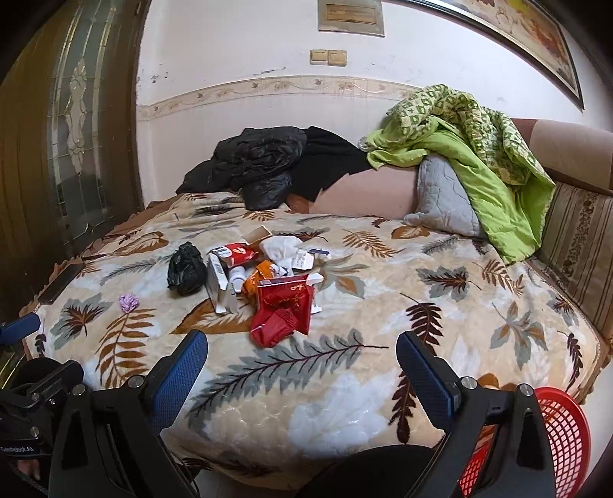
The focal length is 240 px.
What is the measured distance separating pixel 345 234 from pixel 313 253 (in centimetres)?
19.7

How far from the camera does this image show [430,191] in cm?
66.3

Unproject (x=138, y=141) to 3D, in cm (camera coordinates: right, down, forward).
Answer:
(-90.5, -67.8, 93.3)

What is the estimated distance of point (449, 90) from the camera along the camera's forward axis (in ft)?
2.02

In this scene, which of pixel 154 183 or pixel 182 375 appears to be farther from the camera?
pixel 154 183

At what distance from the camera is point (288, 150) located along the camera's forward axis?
0.76 meters

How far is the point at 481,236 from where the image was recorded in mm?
585

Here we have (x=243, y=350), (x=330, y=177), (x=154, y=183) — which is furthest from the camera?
(x=154, y=183)

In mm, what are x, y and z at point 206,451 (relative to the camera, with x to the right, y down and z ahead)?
(-94, 183, 162)

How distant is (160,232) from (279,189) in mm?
413

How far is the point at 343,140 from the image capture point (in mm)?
904

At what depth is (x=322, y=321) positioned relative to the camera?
12.20 inches

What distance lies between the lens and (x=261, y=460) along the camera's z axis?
0.545 ft

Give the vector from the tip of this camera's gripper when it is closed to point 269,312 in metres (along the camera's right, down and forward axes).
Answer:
(-0.039, 0.019, 0.143)

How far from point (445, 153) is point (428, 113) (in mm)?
189

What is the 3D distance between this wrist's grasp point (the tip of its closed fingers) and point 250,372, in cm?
14.4

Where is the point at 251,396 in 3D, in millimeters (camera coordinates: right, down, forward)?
(-52, 137, 212)

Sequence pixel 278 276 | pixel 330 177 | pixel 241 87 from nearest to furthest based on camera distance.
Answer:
pixel 278 276
pixel 330 177
pixel 241 87

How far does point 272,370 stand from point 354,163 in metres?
0.78

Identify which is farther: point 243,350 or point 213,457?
point 243,350

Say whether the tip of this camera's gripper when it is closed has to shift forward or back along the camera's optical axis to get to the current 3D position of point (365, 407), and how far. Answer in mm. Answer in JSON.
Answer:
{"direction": "forward", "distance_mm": 73}

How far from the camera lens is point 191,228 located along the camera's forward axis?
612 millimetres

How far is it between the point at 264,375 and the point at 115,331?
23.4 cm

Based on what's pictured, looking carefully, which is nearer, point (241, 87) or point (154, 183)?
point (241, 87)

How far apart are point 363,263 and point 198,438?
409 millimetres

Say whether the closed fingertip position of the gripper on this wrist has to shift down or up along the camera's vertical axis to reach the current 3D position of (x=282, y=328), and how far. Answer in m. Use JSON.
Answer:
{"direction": "down", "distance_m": 0.035}

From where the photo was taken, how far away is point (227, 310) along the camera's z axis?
12.24 inches
